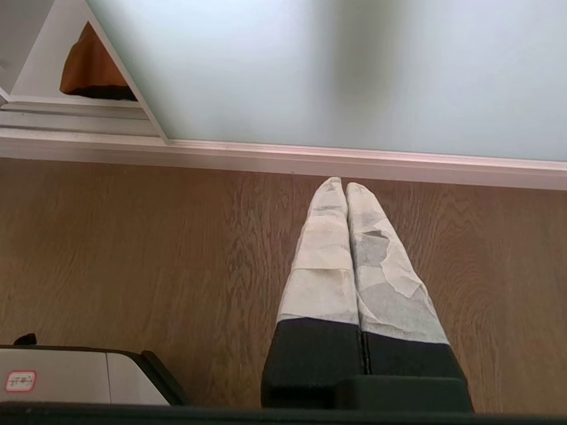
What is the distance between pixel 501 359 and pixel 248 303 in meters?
0.486

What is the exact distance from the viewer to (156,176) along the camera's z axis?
2.784 ft

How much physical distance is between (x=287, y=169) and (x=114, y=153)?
370mm

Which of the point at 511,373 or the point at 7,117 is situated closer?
the point at 511,373

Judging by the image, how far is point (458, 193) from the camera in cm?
80.1

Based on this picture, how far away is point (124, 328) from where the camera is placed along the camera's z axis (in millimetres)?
727

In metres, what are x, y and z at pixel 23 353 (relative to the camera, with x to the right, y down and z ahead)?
(-0.307, 0.167, 0.466)

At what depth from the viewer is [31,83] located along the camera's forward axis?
0.865 metres

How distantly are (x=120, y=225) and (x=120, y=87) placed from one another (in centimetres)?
27.6

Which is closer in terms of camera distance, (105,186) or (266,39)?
(266,39)

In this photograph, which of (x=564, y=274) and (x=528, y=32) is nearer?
(x=528, y=32)

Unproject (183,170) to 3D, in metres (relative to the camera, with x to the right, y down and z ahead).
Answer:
(-0.217, -0.092, 0.851)

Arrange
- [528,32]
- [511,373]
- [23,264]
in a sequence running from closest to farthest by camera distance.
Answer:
[528,32]
[511,373]
[23,264]

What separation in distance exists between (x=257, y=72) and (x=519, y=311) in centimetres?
65.8

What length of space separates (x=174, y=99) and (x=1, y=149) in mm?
460

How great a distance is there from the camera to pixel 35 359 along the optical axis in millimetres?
464

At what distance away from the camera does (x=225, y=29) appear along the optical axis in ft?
1.729

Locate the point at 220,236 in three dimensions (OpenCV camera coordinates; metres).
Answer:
(-0.127, 0.049, 0.789)

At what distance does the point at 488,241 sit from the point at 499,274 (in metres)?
0.072

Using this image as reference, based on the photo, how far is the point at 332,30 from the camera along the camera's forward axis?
0.509m

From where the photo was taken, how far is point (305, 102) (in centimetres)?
64.5

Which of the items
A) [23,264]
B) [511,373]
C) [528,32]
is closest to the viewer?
[528,32]

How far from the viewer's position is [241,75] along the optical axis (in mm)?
603
